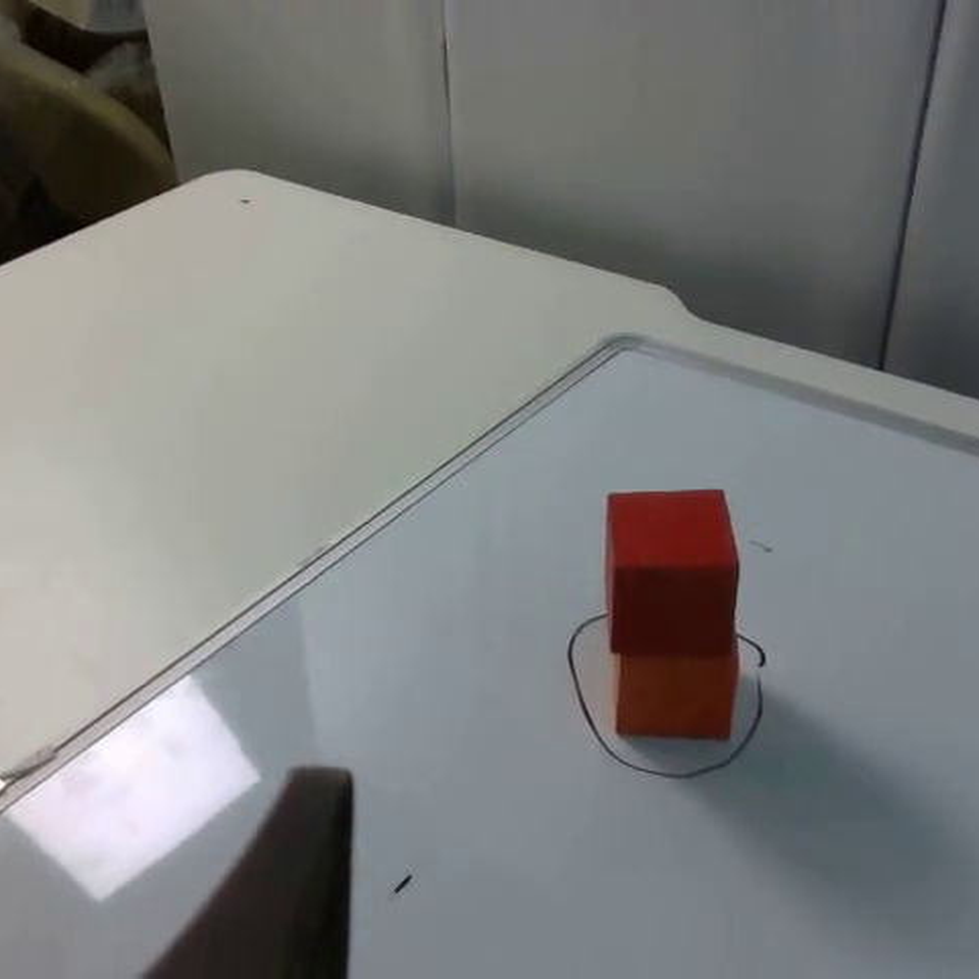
What's the grasp width for the red cube at pixel <674, 559>? 5.0 cm
Need depth of the board at pixel <873, 837> from the camera. 49.7 cm
Tell me how far into the scene the red cube at pixel <674, 559> sits, measured from the camera. 48.8 cm
